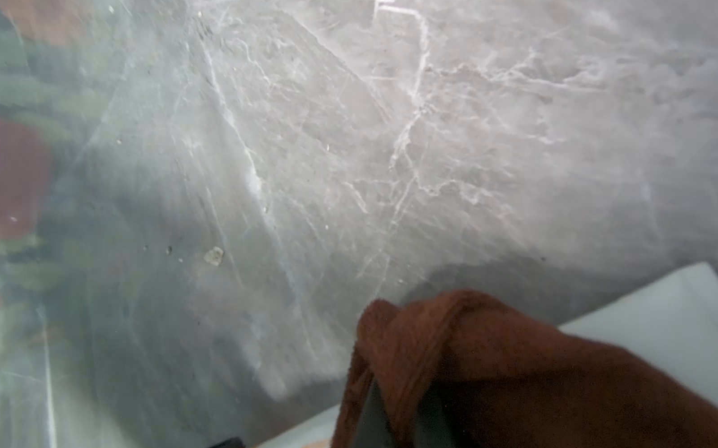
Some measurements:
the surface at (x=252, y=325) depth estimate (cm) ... 14.0
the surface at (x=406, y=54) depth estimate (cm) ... 11.1
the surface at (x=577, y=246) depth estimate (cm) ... 8.3
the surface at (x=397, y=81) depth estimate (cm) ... 11.2
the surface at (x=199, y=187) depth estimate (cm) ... 16.2
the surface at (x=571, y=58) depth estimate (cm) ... 8.4
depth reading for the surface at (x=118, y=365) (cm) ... 18.4
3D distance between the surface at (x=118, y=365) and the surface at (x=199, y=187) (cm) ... 10.3
